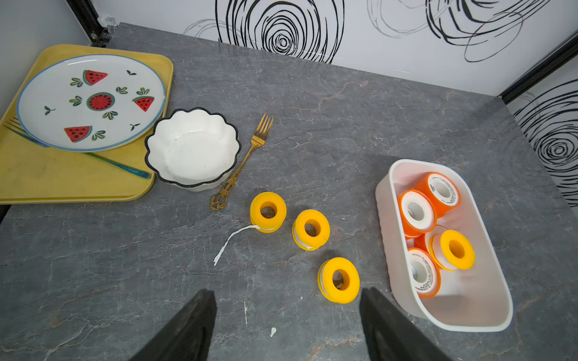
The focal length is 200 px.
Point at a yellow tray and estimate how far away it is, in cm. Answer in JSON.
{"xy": [47, 167], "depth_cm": 30.3}
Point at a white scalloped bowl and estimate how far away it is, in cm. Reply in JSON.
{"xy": [193, 146], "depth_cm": 35.8}
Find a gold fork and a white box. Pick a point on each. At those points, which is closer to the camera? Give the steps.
Gold fork: at (259, 137), depth ~ 40.2 cm
White box: at (470, 306), depth ~ 32.7 cm
Compare the depths: 32.7 < 40.2
Closer: white box
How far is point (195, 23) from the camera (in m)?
0.488
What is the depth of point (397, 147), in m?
0.470
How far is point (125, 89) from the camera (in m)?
0.377
